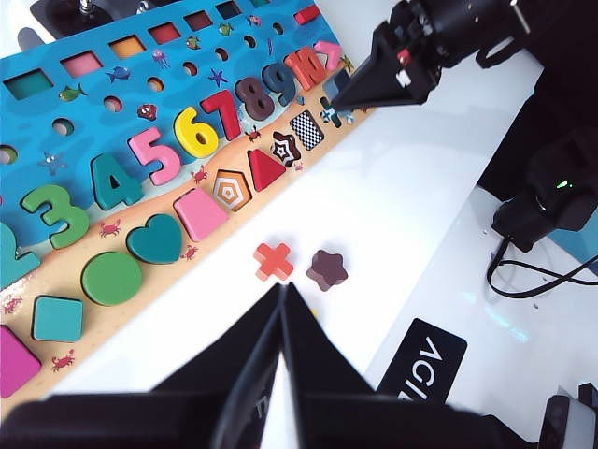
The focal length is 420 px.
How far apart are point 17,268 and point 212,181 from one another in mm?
163

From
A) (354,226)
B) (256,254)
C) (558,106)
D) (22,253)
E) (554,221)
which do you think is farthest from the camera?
(558,106)

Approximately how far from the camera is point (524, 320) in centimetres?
58.8

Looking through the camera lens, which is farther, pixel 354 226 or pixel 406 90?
pixel 354 226

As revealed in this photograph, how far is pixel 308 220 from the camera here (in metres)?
0.439

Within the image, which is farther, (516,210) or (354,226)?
(516,210)

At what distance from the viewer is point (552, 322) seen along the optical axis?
0.612m

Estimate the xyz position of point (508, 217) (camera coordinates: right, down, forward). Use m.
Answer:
(0.305, -0.013, 0.644)

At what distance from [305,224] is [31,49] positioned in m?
0.269

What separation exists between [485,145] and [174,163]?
1.653 ft

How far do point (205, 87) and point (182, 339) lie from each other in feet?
0.750

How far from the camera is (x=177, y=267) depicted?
348 millimetres

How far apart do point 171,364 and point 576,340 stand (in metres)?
0.575

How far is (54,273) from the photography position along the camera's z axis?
29.5 centimetres

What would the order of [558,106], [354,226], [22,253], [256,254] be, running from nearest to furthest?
[22,253] < [256,254] < [354,226] < [558,106]

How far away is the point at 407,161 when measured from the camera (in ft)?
1.831

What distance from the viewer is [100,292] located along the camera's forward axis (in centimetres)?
30.2

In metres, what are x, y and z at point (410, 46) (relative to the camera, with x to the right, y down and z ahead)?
(0.070, -0.122, 0.290)

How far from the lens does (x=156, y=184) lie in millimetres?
350

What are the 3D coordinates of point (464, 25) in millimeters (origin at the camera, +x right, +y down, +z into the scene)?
(108, -136, 291)

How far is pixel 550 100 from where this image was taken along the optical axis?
2.999 feet

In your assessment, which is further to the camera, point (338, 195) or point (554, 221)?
point (554, 221)

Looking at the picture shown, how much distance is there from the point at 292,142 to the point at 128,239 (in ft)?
0.679
